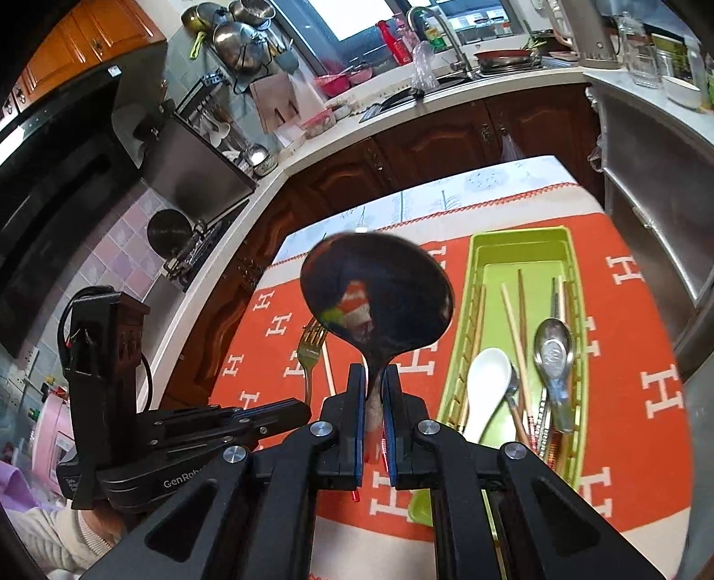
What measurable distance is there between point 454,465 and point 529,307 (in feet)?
0.837

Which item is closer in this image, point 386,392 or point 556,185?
point 386,392

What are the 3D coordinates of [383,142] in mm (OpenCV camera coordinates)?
(80, -470, 804)

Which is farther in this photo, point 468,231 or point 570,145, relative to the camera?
point 570,145

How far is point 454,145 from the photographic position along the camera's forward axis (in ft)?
2.496

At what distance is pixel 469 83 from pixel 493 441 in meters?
0.917

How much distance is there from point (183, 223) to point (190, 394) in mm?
881

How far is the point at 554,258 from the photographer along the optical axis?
0.267 meters

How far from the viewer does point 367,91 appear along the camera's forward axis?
43.75 inches

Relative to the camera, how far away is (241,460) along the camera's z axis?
60mm

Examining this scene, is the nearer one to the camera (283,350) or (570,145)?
(283,350)

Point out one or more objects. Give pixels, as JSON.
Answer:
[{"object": "large spoon", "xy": [376, 298]}]

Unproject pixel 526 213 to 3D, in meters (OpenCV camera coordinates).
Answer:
(0.245, -0.117, 0.346)

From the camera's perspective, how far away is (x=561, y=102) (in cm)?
52.5

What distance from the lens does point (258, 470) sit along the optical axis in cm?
6.0

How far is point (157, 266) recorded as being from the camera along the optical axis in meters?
0.978

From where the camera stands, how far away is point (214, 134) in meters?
0.967

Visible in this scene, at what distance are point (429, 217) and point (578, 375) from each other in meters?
0.349
